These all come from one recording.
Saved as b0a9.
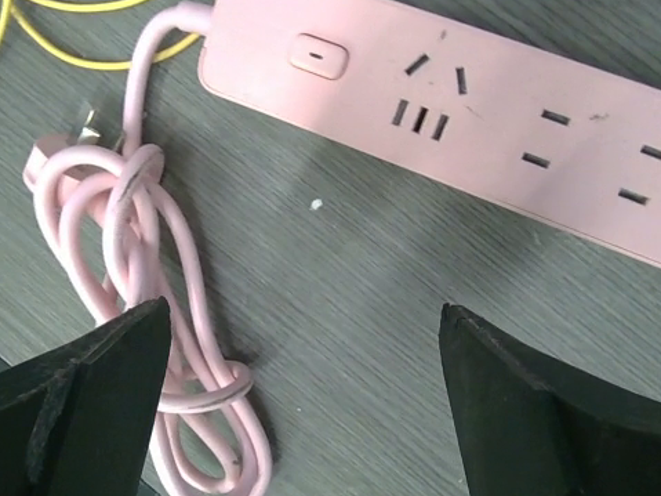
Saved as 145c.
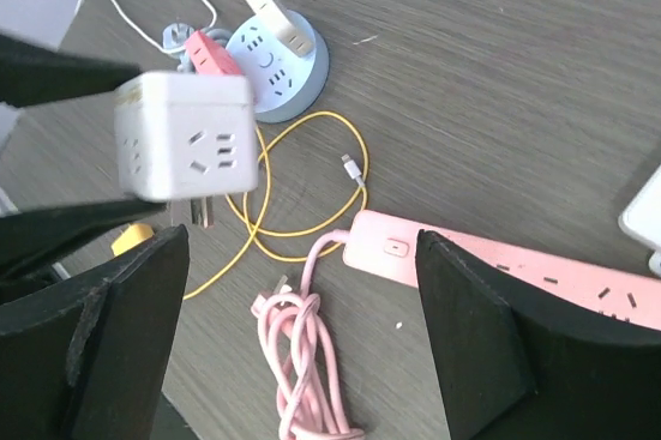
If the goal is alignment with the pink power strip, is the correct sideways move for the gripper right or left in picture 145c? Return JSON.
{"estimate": "right"}
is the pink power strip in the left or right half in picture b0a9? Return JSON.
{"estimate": "right"}
